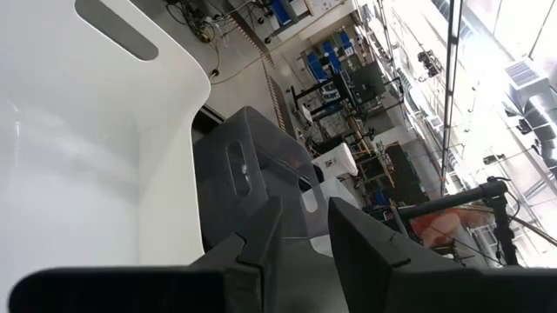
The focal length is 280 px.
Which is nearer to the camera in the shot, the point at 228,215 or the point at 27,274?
the point at 27,274

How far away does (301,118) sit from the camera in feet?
15.348

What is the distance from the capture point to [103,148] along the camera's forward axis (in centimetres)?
21.1

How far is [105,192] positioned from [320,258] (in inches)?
17.09

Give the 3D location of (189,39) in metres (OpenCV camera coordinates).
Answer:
(-0.775, -1.011, 2.368)

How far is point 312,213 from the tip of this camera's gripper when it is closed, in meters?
0.308

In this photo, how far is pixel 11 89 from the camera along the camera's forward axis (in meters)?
0.167

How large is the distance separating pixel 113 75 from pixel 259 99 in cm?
322.0

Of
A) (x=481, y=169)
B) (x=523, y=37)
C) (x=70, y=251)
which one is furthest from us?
(x=481, y=169)

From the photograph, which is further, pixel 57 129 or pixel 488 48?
pixel 488 48

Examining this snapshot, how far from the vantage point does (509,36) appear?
3446 mm

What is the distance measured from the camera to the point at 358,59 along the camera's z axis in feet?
15.960

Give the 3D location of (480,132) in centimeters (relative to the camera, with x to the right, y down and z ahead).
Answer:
(311.4, -41.3, 435.0)

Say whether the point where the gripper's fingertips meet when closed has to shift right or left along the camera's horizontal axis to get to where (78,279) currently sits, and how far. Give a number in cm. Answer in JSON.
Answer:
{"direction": "left", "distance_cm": 3.6}

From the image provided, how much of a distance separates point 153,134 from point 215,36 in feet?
9.802

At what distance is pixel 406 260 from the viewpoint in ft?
0.197

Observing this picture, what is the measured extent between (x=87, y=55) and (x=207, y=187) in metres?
0.138

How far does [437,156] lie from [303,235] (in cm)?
491.6

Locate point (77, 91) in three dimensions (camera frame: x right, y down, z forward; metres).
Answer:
(-0.150, -0.050, 0.206)

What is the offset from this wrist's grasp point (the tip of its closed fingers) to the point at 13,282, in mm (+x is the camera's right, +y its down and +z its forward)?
(-137, 39, 23)

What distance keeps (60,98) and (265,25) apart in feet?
15.931

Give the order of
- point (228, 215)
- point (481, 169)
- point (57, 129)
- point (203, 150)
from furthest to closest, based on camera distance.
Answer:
1. point (481, 169)
2. point (203, 150)
3. point (228, 215)
4. point (57, 129)

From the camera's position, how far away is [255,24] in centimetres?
433.5

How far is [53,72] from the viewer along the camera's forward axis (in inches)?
7.30

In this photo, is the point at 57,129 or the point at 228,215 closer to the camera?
the point at 57,129

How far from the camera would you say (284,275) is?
385 millimetres

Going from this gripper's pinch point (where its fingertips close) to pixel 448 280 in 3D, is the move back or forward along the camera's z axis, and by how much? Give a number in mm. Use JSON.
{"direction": "back", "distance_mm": 70}
